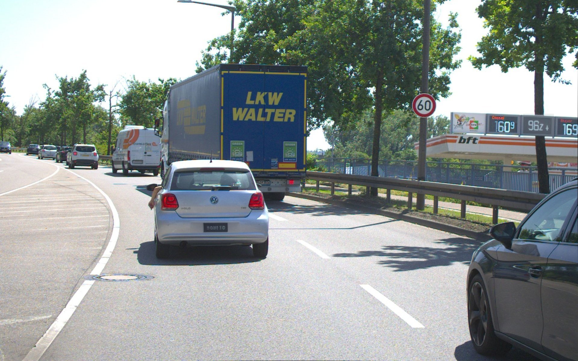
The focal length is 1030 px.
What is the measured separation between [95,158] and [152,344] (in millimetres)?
61618

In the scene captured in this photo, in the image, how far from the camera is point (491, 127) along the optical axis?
165 feet

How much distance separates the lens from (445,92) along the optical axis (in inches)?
998

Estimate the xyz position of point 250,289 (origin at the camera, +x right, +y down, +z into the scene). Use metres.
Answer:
(-0.42, 1.29, 11.87)

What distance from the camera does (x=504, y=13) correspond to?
752 inches

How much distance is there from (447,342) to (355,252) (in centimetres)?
751

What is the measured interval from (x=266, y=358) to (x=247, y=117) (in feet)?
70.9

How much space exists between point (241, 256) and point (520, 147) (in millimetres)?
36567

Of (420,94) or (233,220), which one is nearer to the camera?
(233,220)

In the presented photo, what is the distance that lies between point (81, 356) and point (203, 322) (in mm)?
1727

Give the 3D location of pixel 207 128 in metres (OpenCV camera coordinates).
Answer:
(-2.61, -1.57, 33.80)

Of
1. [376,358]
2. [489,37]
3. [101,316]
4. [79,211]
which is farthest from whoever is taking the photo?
[79,211]

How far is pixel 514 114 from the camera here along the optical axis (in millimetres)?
50224

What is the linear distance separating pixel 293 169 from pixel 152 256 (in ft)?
47.3

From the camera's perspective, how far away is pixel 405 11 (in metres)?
30.1

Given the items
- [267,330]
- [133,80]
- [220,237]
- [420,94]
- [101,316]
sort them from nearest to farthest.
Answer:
[267,330]
[101,316]
[220,237]
[420,94]
[133,80]

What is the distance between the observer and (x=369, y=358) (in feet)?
26.2

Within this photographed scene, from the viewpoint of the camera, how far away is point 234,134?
2892 centimetres

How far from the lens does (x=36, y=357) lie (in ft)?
26.7

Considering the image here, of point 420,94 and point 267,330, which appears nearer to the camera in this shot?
point 267,330

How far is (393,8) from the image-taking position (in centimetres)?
3062

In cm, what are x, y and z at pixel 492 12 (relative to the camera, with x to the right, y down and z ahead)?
(361, -288, 1819)
